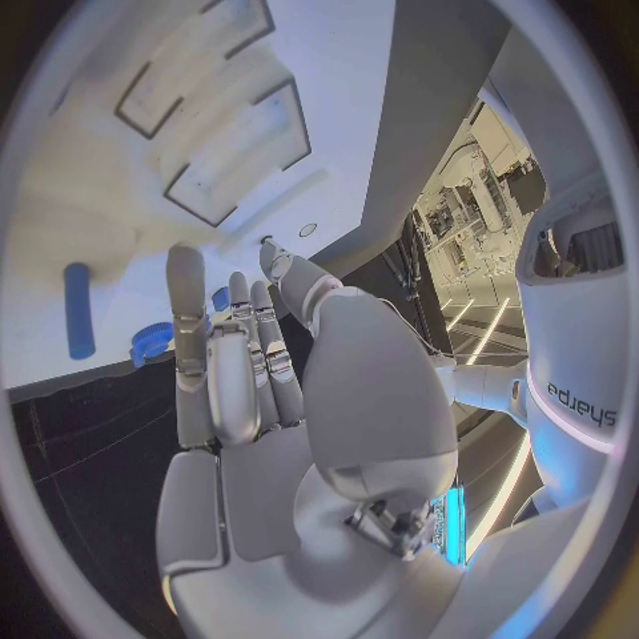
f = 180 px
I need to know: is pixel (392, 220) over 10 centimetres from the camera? Yep.
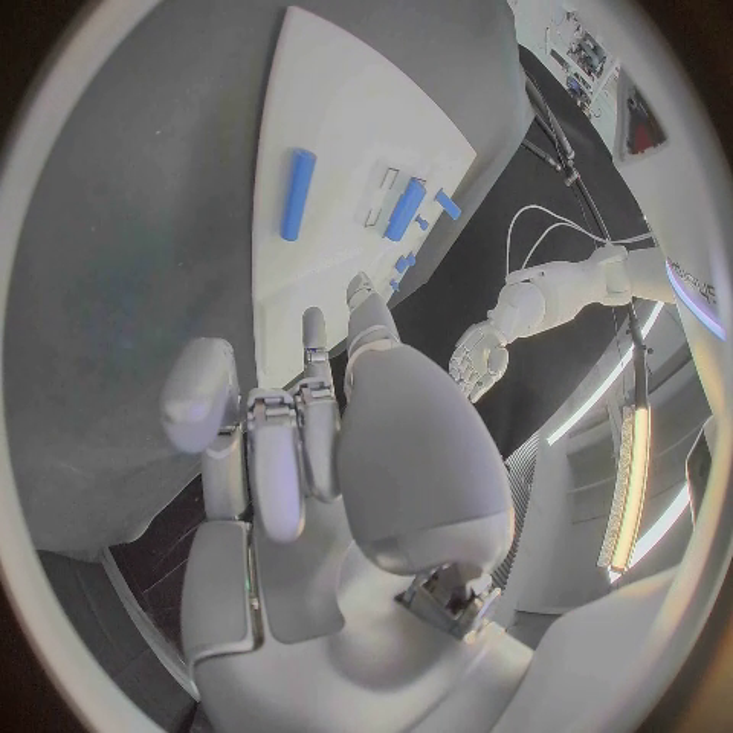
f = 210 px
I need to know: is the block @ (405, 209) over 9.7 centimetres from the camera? Yep.
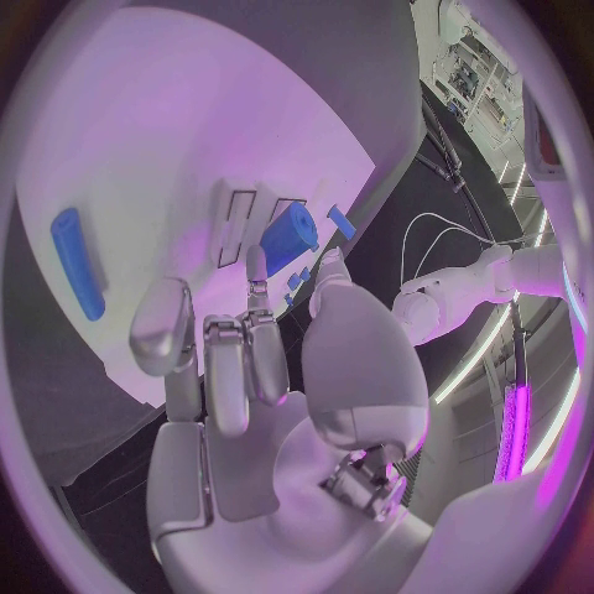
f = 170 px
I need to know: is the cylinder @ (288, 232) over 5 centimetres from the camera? Yep.
